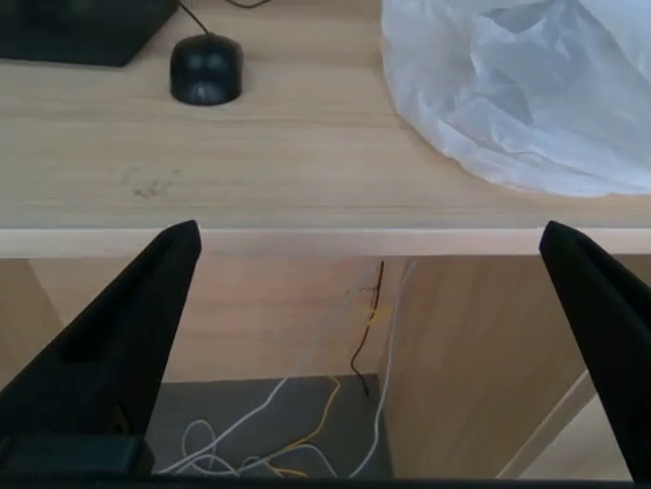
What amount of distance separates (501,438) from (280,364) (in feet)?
2.162

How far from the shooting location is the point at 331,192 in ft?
0.816

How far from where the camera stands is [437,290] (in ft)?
2.352

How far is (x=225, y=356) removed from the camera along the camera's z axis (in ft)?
3.446

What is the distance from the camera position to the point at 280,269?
881mm

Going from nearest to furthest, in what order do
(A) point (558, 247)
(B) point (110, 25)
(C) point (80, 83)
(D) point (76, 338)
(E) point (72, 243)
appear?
(D) point (76, 338) < (A) point (558, 247) < (E) point (72, 243) < (C) point (80, 83) < (B) point (110, 25)

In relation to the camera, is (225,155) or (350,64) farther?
(350,64)

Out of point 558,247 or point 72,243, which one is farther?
point 72,243

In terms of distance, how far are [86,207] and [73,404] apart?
0.186 m

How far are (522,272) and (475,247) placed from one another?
0.899ft

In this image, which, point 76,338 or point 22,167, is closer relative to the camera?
point 76,338

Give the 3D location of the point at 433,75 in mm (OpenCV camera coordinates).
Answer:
(74, -117, 305)

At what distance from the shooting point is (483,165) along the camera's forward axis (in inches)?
10.16

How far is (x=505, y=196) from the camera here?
253 mm

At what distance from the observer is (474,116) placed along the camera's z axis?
0.268 m

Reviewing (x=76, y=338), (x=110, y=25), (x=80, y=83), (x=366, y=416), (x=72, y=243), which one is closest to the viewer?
(x=76, y=338)

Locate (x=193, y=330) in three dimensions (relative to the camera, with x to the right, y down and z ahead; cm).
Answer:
(-29.6, 19.2, 97.7)

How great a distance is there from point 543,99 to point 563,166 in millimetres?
40

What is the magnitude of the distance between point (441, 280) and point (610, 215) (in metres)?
0.462

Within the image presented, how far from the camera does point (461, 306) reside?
2.056ft

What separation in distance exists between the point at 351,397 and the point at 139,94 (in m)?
0.927

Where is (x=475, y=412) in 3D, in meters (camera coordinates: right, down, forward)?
(0.203, 0.230, 0.591)

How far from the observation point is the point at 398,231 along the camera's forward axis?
226 mm
